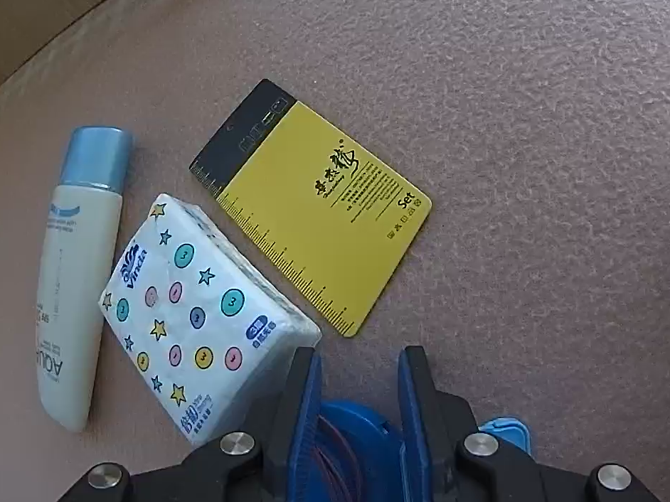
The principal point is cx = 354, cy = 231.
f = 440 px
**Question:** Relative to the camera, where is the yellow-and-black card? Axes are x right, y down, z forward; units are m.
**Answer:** [-0.009, -0.011, 0.143]

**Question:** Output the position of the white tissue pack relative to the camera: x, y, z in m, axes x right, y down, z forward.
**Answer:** [-0.044, 0.025, 0.121]

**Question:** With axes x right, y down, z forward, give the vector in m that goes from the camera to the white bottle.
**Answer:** [-0.121, 0.005, 0.161]

